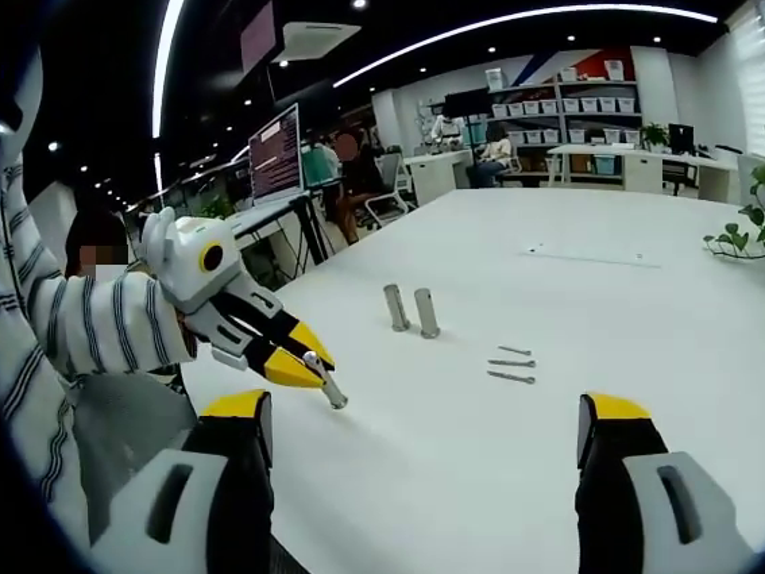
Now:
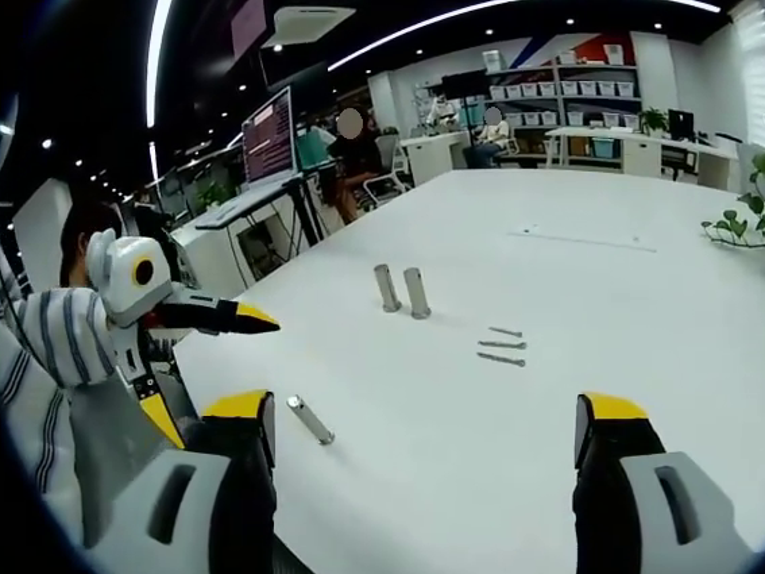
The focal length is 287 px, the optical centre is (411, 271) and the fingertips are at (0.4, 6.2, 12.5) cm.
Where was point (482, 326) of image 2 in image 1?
[491, 345]
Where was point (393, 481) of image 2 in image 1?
[399, 494]
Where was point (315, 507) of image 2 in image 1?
[316, 518]
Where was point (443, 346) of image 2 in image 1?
[452, 365]
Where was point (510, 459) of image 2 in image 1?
[519, 473]
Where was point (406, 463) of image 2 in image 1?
[414, 478]
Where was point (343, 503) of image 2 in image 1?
[347, 515]
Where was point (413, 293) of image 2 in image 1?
[423, 313]
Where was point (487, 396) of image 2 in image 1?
[497, 413]
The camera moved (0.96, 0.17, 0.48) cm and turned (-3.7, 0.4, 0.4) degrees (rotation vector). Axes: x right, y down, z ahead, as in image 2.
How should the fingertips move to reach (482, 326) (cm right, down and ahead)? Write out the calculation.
Same point in image 1: (491, 345)
Lens distortion: small
Corrected for the turn = (491, 345) rotated by (3.7, -0.4, -0.4) degrees = (488, 325)
Shift in x = 488 - 482 = 6 px, too small to triangulate
Depth by eye: about 32.5 cm
Right of the camera: about 8.3 cm
Down from the camera: about 6.5 cm
From the fingertips = (right, down, depth) - fingertips = (8.3, 6.5, 32.5) - (0.4, 6.2, 12.5) = (7.9, 0.3, 20.0) cm
Would closing now pinch that exact spot? no
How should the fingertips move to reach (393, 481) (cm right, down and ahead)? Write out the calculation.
Same point in image 1: (399, 494)
Lens distortion: too large to triangulate
Depth by eye: about 18.3 cm
Right of the camera: about -1.4 cm
Down from the camera: about 16.7 cm
From the fingertips = (right, down, depth) - fingertips = (-1.4, 16.7, 18.3) - (0.4, 6.2, 12.5) = (-1.8, 10.5, 5.8) cm
Would closing now pinch that exact spot? no
